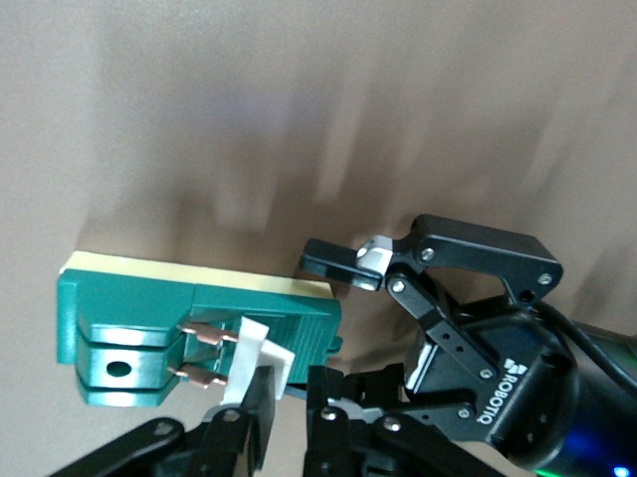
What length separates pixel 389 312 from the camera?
22.1 centimetres

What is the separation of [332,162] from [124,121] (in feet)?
0.288

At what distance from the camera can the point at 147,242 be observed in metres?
0.175

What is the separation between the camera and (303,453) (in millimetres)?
259

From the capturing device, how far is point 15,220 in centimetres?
16.0

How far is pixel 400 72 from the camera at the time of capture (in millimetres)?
166

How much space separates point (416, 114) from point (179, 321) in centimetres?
13.6

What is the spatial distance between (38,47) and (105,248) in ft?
0.267

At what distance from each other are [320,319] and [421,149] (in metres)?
0.093

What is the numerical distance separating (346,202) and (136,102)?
0.099m

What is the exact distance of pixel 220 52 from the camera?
14.9 centimetres

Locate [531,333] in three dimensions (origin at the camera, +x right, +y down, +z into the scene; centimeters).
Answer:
(7.4, 3.3, 13.4)

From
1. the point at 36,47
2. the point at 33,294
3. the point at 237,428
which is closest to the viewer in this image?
the point at 237,428

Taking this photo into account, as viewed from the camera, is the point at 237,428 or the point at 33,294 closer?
the point at 237,428

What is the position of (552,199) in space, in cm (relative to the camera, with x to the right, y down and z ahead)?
(12.9, -2.3, 21.2)

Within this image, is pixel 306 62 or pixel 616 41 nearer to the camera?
pixel 306 62

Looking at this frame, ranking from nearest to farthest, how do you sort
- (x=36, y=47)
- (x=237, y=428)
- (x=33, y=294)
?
1. (x=237, y=428)
2. (x=36, y=47)
3. (x=33, y=294)

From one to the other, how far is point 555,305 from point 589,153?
10.1 cm

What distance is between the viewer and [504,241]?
0.130 m

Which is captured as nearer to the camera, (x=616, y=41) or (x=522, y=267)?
(x=522, y=267)

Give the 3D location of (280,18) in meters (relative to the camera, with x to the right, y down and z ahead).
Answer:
(-0.016, -0.086, 0.148)

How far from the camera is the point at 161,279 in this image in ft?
0.543

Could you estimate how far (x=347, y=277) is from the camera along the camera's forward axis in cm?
13.3
